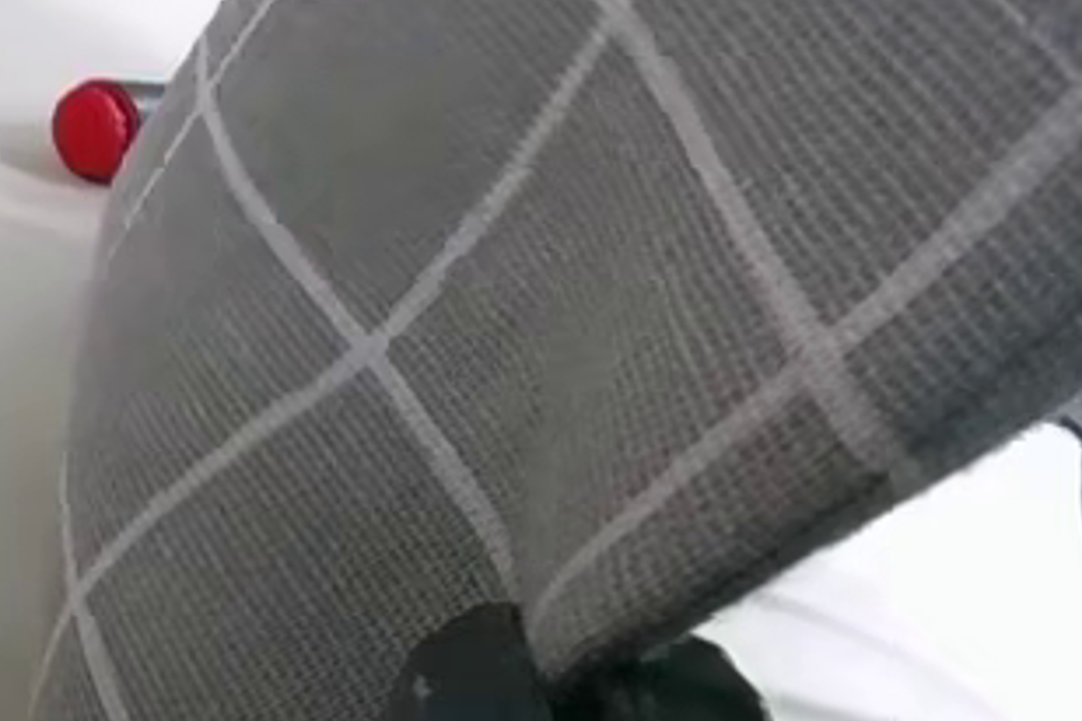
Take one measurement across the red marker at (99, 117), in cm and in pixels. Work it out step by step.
Actual size ≈ 1.7 cm
Edge pixels: (71, 167), (120, 82)
Size in pixels = sqrt((120 - 71)^2 + (167 - 82)^2) = 98 px
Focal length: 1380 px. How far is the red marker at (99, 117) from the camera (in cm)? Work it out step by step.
Depth = focal length * actual size / size in pixels = 1380 * 1.7 / 98 = 23.9 cm
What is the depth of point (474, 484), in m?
0.102
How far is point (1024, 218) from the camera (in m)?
0.067
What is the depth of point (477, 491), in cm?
10.2
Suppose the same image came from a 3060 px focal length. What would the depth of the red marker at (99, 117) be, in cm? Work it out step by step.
Depth = focal length * actual size / size in pixels = 3060 * 1.7 / 98 = 53.1 cm
